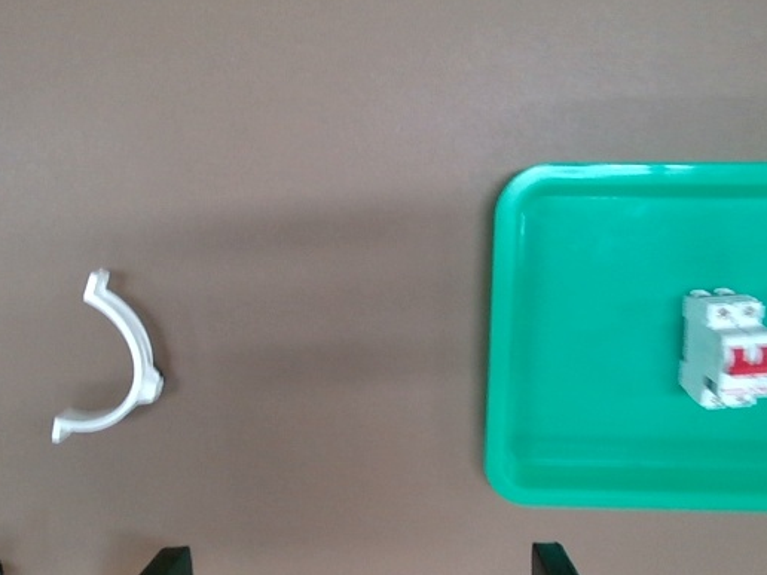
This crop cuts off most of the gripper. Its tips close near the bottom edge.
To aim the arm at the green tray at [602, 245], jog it 16 cm to the right and 10 cm up.
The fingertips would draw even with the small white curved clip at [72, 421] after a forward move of 32 cm.
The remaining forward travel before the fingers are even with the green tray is 27 cm.
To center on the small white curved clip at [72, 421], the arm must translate left.
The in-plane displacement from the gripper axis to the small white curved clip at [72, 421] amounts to 26 cm to the left and 4 cm down.
